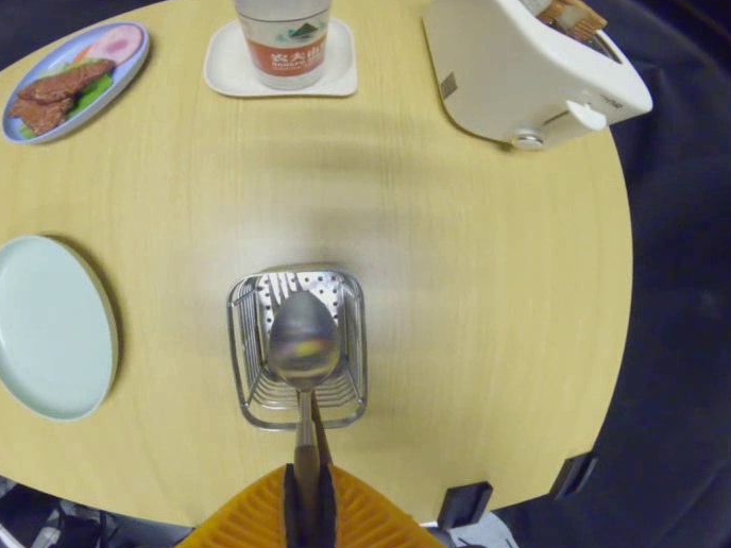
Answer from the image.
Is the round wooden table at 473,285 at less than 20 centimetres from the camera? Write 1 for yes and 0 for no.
0
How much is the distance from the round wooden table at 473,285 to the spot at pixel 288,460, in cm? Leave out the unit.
27.3
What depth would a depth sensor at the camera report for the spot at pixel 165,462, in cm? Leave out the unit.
26.3
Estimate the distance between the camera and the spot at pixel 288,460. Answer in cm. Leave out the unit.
29.3
